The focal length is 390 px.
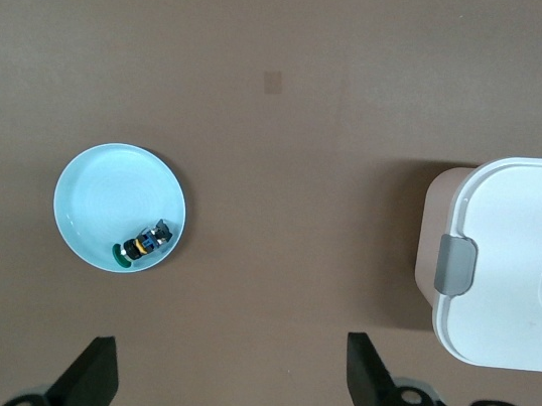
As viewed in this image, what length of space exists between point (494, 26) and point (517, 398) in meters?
0.55

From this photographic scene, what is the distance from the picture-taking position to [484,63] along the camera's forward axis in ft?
1.74

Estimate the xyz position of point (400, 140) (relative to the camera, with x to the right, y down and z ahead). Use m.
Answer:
(0.179, -0.087, 0.545)

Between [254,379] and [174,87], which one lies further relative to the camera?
[254,379]

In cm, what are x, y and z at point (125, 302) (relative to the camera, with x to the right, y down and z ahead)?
(-21.8, 14.9, 57.9)

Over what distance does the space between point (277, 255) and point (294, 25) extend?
31.8cm

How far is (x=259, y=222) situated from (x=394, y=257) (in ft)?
0.67

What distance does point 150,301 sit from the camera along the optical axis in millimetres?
580

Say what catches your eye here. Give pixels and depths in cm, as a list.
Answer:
- grey clip (455,263): 42.1 cm
- small blue-bodied switch (147,242): 52.6 cm
- light blue plate (106,184): 54.4 cm

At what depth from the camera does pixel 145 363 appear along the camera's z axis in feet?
1.96

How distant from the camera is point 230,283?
57.7 cm

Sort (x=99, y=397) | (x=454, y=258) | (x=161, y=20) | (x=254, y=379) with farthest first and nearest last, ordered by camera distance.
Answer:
1. (x=254, y=379)
2. (x=161, y=20)
3. (x=454, y=258)
4. (x=99, y=397)

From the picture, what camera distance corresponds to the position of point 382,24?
0.52m

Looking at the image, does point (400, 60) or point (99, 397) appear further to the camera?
point (400, 60)

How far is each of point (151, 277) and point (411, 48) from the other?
48.6cm

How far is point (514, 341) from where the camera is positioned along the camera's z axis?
44.1 centimetres

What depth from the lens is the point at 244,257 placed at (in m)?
0.57

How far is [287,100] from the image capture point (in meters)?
0.53
